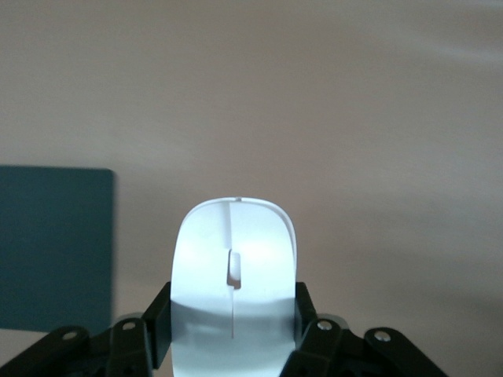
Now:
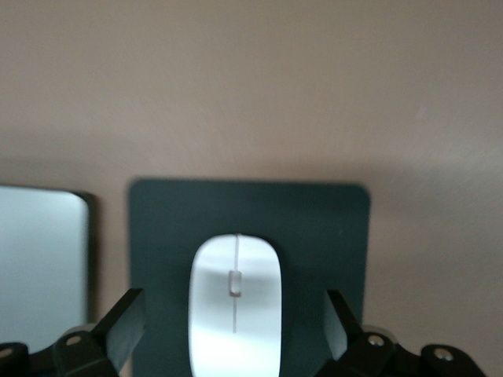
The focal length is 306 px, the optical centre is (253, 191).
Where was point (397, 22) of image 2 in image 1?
[124, 84]
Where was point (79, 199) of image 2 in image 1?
out of view
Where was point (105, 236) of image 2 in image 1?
out of view
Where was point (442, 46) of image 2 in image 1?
[147, 97]
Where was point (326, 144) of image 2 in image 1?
[90, 149]
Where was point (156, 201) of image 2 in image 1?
[3, 179]
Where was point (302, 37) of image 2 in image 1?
[77, 92]
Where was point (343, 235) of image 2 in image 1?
[99, 198]
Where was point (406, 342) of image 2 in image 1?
[137, 261]
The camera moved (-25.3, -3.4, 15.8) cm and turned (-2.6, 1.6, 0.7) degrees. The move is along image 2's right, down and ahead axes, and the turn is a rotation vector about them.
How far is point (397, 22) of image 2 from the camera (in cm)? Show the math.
Same point in image 1: (124, 84)
Lens distortion: small
With the camera's turn undone = (124, 84) rotated by (2.6, -1.6, -0.7) degrees = (110, 68)
Parallax in x = 110 - 397 = -287 px
Pixels from centre = 110 - 253 = -143 px
Depth = (focal length * move right - pixels from centre * move ahead) / parallax = (306 * (-25.3) - (-143) * 15.8) / (-287) = (-7741.8 - (-2259.4)) / (-287) = -5482.4 / (-287) = 19.1 cm
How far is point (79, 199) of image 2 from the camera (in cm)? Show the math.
Same point in image 1: out of view, so can't triangulate
Depth by eye: about 19.7 cm
